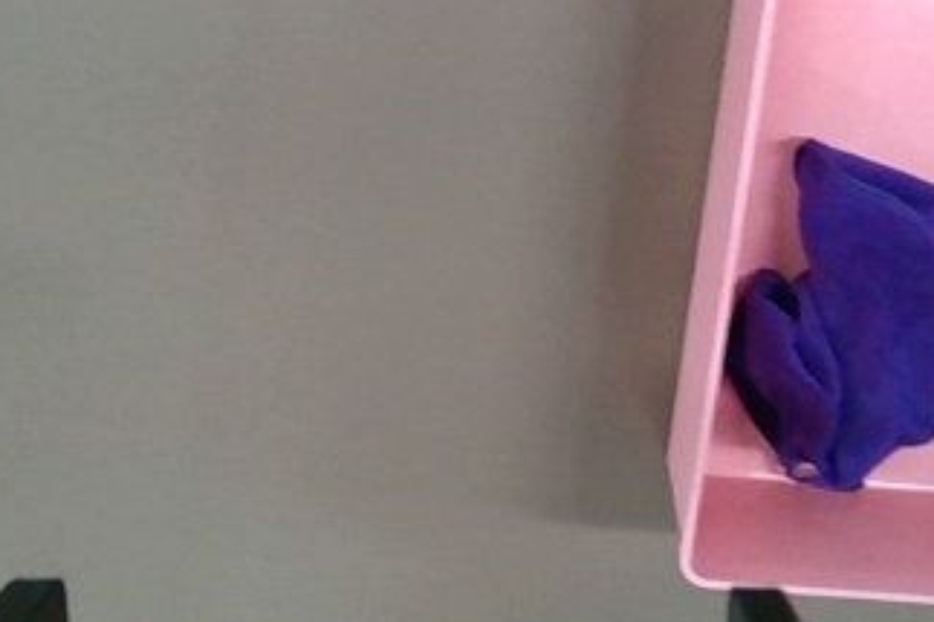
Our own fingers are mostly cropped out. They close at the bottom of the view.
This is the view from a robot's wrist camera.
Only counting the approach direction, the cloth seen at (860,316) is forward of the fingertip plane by 38.8 cm.
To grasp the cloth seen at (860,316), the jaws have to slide right.
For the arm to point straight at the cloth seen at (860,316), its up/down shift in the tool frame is 4.2 cm down.
